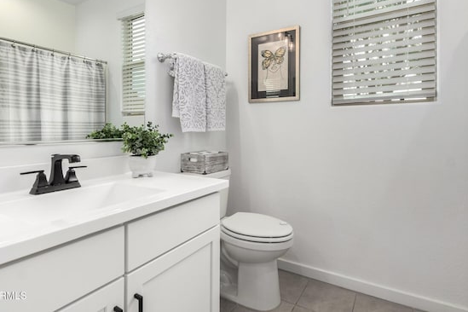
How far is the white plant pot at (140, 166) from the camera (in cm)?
133.5
